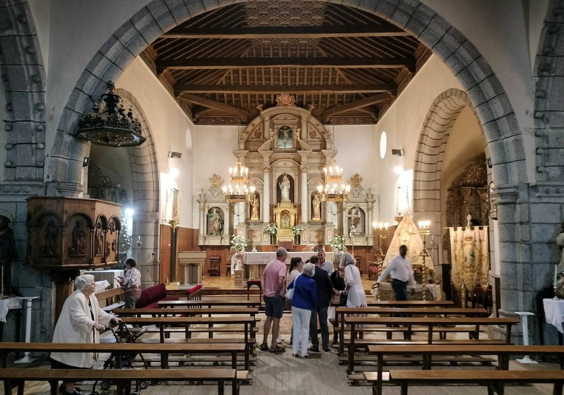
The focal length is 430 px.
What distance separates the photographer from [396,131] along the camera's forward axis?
14070mm

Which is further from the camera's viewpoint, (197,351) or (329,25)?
(329,25)

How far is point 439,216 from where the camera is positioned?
11234 millimetres

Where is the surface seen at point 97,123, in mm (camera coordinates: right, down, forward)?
(-2599, -1036, 6102)

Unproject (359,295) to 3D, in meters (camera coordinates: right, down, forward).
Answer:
(1.21, 1.53, 6.78)

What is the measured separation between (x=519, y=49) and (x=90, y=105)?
6.50 m

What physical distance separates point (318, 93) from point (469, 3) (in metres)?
9.58

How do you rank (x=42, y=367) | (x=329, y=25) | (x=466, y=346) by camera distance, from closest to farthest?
(x=466, y=346), (x=42, y=367), (x=329, y=25)

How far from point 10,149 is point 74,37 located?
6.18 feet

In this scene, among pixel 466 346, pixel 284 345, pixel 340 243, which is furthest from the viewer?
pixel 340 243

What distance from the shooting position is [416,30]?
707 cm

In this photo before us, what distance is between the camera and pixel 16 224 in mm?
6109

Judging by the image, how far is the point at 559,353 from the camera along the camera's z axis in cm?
378

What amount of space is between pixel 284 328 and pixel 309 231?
9.31 metres

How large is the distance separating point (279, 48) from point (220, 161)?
574 centimetres

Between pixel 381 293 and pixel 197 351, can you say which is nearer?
pixel 197 351

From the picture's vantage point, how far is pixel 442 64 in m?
10.0

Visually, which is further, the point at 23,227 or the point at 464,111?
the point at 464,111

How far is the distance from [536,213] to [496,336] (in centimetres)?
195

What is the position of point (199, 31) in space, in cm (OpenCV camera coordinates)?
(-204, -414, 1080)

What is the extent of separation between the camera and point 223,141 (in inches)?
704

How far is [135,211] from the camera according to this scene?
466 inches

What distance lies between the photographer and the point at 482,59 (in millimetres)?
6688
